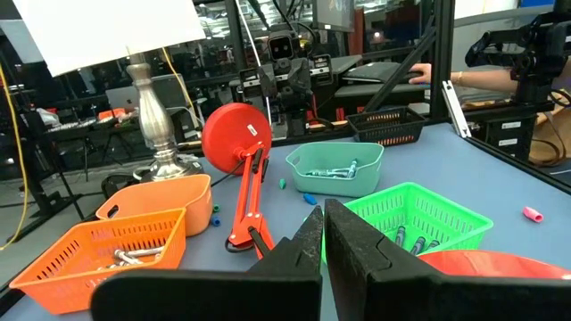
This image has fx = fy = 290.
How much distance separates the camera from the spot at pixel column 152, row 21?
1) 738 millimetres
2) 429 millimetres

2) 429 millimetres

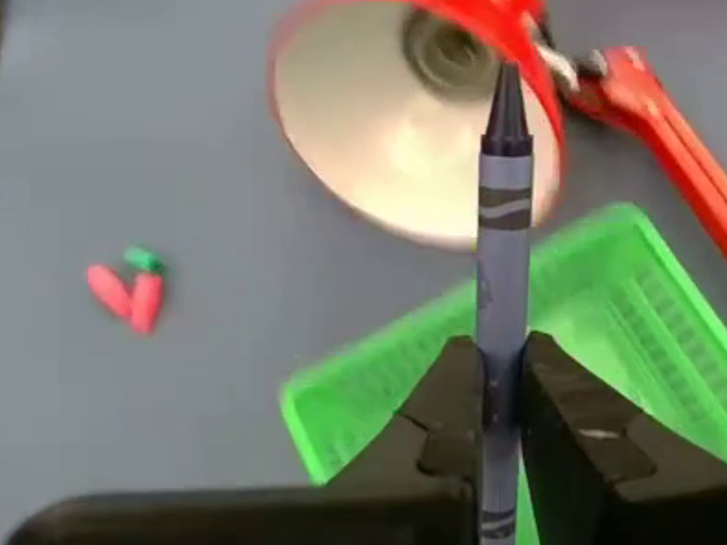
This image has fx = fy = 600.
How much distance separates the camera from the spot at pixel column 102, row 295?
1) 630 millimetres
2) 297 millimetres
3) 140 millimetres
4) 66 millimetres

2) 297 millimetres

